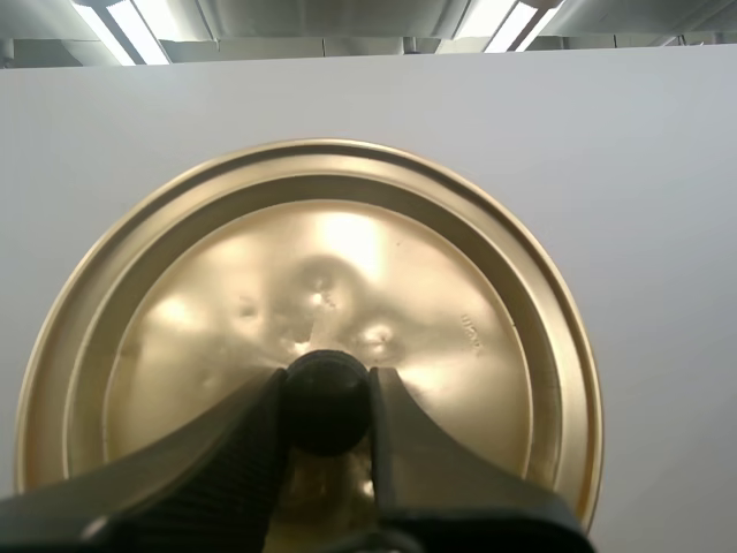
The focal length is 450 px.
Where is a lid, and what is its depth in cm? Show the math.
Location: (280, 252)
Edges: (53, 307), (586, 339)
Span in pixels = sqrt((586 - 53)^2 + (339 - 307)^2) = 534 px
Physical span ≈ 16.7 cm
Distance from the camera = focal length * physical span / span in pixels = 450 * 16.7 / 534 = 14.1 cm
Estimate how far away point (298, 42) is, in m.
2.73
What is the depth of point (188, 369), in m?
0.14
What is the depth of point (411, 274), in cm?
15.0
